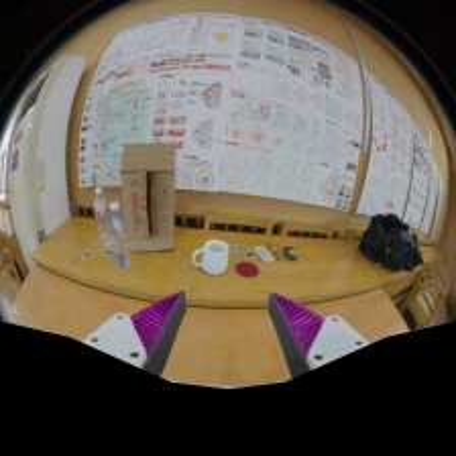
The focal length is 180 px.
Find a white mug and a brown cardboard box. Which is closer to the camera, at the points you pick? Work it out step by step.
White mug: at (212, 257), depth ≈ 55.7 cm
Brown cardboard box: at (147, 194), depth ≈ 68.3 cm
Compare the depths: 55.7 < 68.3
Closer: white mug
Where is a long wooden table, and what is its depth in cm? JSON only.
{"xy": [224, 286], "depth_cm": 55.5}
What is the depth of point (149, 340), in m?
0.08
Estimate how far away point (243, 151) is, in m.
0.78
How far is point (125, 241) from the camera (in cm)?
52.3
